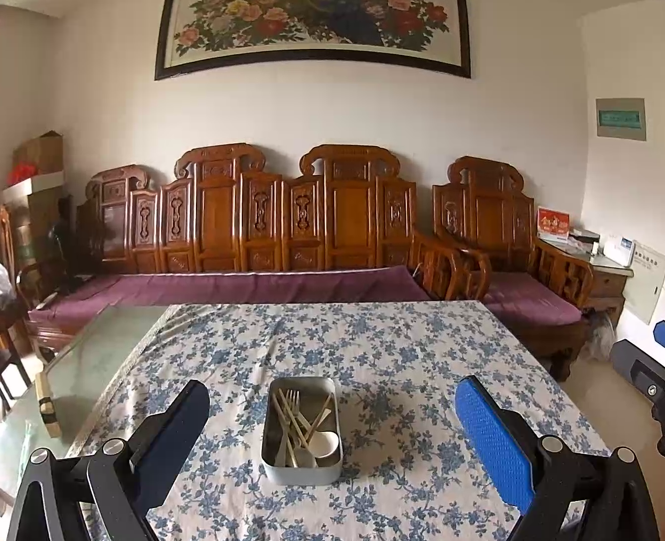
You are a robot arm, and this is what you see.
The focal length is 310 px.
- point (x=98, y=129) vs point (x=555, y=340) depth delta (m): 0.28
- point (x=560, y=266) distance from viewpoint (m): 1.34
- point (x=469, y=127) distance from lens (m): 1.52
- farther item, point (x=323, y=291) vs point (x=310, y=205): point (x=310, y=205)
- camera range to point (x=379, y=372) (m): 0.65
- distance between point (x=555, y=340) and point (x=323, y=291) (m): 1.11
